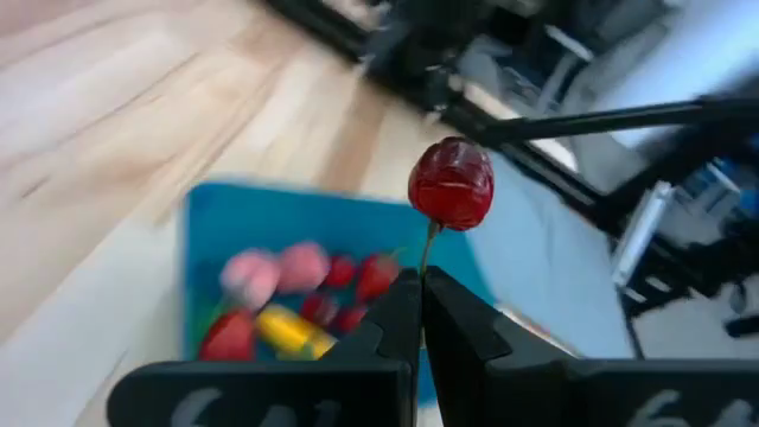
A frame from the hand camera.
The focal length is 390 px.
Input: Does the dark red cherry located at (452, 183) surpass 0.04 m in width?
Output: nope
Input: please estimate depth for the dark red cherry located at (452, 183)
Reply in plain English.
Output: The depth of the dark red cherry located at (452, 183) is 0.102 m.
